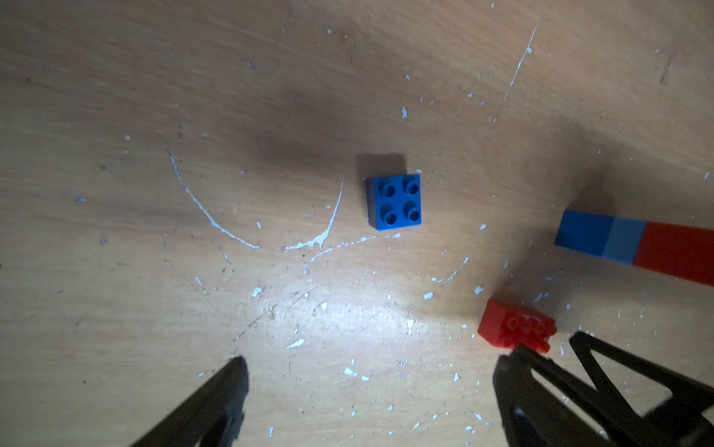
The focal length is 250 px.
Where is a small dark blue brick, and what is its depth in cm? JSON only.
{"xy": [395, 203], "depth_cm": 16.0}
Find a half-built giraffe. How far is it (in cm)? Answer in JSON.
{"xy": [633, 248], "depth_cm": 18.1}
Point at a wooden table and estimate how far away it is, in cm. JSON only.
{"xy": [155, 97], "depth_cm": 13.1}
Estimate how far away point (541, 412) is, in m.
0.069
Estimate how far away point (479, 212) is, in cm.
20.7
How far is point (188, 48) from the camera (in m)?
0.131
